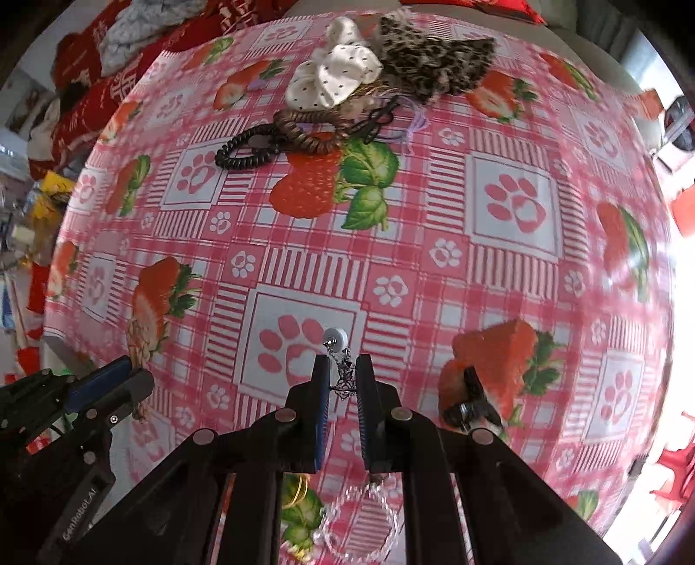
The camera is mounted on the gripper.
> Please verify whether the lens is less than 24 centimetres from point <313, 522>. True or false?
True.
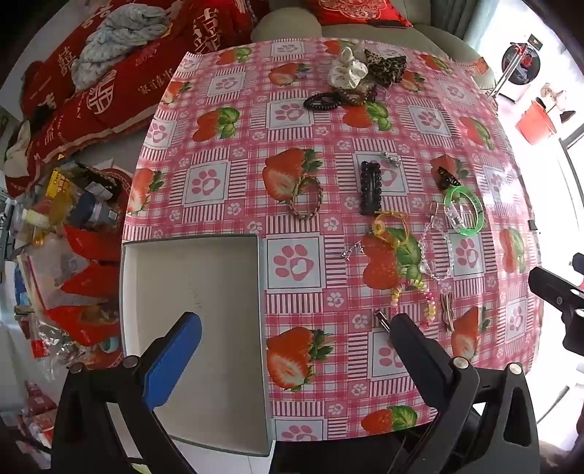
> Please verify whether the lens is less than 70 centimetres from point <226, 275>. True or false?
True.
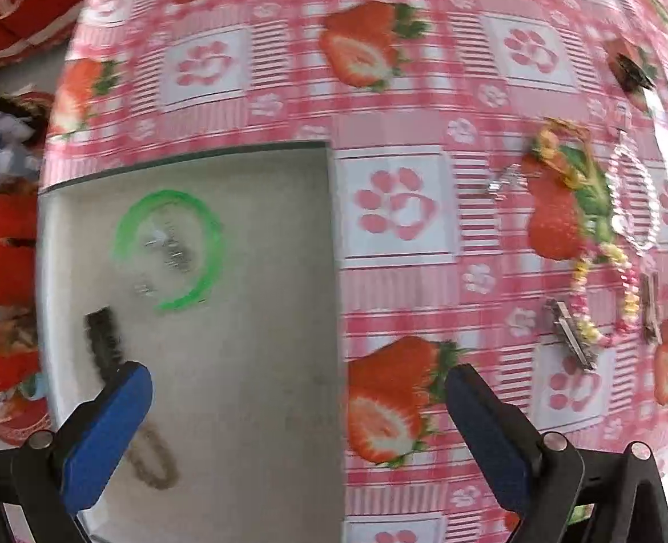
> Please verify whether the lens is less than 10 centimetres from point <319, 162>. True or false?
False.
